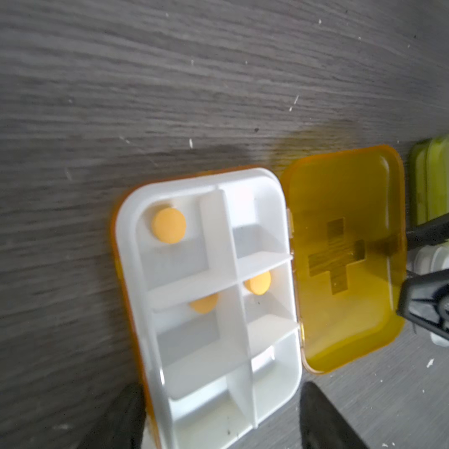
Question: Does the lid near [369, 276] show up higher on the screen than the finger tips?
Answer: Yes.

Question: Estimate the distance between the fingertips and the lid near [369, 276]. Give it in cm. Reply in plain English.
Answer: The lid near [369, 276] is located 10 cm from the end effector's fingertips.

